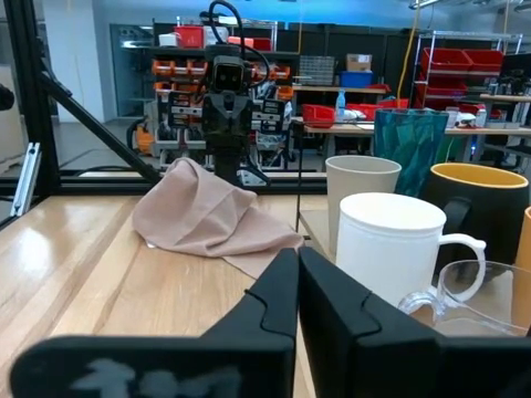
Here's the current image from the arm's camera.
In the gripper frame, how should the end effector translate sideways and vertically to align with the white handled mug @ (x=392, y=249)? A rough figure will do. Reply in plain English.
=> To line the gripper up with the white handled mug @ (x=392, y=249) in its own frame, it should move 88 millimetres to the right and 72 millimetres down.
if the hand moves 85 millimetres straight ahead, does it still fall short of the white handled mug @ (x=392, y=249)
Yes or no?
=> Yes.
